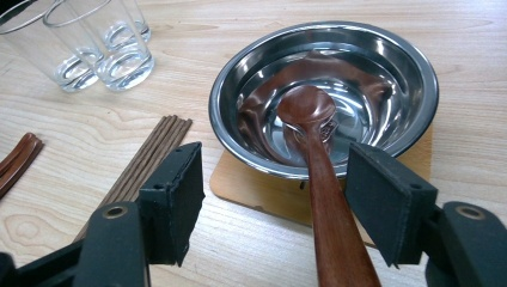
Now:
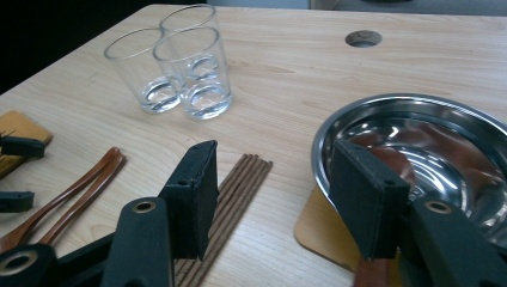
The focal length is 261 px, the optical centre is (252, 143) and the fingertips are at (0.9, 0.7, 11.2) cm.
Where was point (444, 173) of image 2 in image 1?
[349, 97]
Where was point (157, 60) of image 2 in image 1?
[49, 28]
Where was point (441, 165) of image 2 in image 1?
[346, 89]
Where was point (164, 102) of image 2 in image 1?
[84, 78]
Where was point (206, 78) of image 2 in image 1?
[124, 46]
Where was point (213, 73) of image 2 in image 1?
[132, 41]
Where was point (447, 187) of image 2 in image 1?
[355, 108]
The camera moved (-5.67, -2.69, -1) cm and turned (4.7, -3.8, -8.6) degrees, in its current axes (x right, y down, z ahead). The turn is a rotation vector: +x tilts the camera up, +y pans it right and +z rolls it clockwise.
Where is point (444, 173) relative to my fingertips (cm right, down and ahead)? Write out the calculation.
Same point in image 1: (349, 97)
Lens distortion: small
With the camera's turn undone = (349, 97) rotated by (-4.7, 3.8, 8.6) degrees = (373, 134)
Parallax in x = 373 - 444 = -71 px
Pixels from centre = 373 - 252 = 121 px
Depth = (focal length · move right - pixels from centre · move ahead) / parallax = (261 · (-5.67) - 121 · (-1)) / (-71) = (-1479.87 - (-121)) / (-71) = -1358.87 / (-71) = 19.1 cm
Right of the camera ≈ 14.2 cm
Down from the camera ≈ 2.3 cm
Offset = (right, down, depth) - fingertips = (14.2, 2.3, 19.1) - (0.9, 0.7, 11.2) = (13.3, 1.6, 7.9) cm
If I closed now, would that point be between the fingertips? no
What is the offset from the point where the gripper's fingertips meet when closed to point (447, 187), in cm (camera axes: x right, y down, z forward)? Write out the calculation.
Same point in image 1: (355, 108)
Lens distortion: small
With the camera's turn undone = (355, 108) rotated by (-4.7, 3.8, 8.6) degrees = (378, 146)
Parallax in x = 378 - 447 = -69 px
Pixels from centre = 378 - 252 = 126 px
Depth = (focal length · move right - pixels from centre · move ahead) / parallax = (261 · (-5.67) - 126 · (-1)) / (-69) = (-1479.87 - (-126)) / (-69) = -1353.87 / (-69) = 19.6 cm
Right of the camera ≈ 14.8 cm
Down from the camera ≈ 3.3 cm
Offset = (right, down, depth) - fingertips = (14.8, 3.3, 19.6) - (0.9, 0.7, 11.2) = (13.9, 2.6, 8.4) cm
If I closed now, would that point be between the fingertips? no
